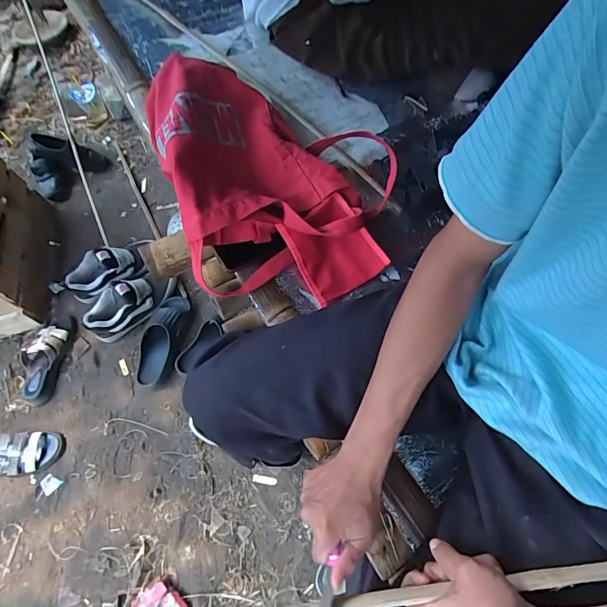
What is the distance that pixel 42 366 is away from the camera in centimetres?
109.5

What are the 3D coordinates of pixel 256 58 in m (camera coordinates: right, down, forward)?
(-0.094, -0.488, 0.804)

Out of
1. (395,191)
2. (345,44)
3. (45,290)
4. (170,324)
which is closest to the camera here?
(395,191)

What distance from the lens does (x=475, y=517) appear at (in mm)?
417

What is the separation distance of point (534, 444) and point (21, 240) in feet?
4.92

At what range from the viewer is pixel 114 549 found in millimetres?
923

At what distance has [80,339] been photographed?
1155mm

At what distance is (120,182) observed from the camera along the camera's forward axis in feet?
4.69

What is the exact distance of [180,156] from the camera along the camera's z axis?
0.54 meters

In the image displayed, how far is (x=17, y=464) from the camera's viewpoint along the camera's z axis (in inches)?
38.79

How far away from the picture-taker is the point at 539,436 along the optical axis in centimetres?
37.3

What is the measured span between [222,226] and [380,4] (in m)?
0.45

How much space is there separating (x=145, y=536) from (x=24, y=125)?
5.112 ft

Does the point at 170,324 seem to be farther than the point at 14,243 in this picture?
No

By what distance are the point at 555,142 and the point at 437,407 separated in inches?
12.26

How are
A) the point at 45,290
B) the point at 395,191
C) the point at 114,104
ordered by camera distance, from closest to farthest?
the point at 395,191
the point at 45,290
the point at 114,104

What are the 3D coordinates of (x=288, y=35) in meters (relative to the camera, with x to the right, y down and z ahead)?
(-0.027, -0.472, 0.711)

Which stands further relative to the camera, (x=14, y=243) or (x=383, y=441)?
(x=14, y=243)

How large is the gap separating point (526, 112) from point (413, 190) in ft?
1.31

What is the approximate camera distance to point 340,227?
1.889ft

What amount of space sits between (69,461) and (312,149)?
0.95 m

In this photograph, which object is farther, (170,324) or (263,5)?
(170,324)

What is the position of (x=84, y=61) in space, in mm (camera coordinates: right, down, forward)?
(-939, -1037, 1731)
